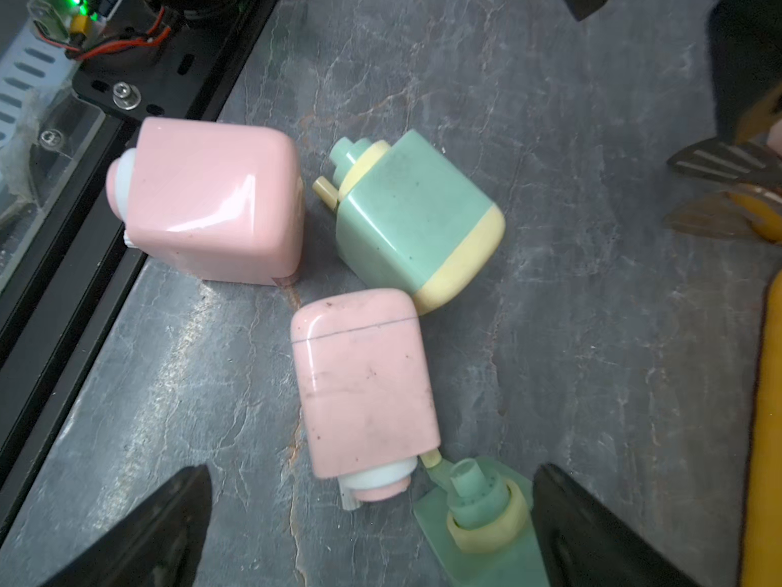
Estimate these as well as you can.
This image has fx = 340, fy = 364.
I need to center on the green sharpener at <477, 513>. Shift left or right? right
Please estimate how far the pink sharpener at <362, 386> lies ahead of the gripper tips along its pointing axis. (Unit: meters) No need to be exact. 0.04 meters
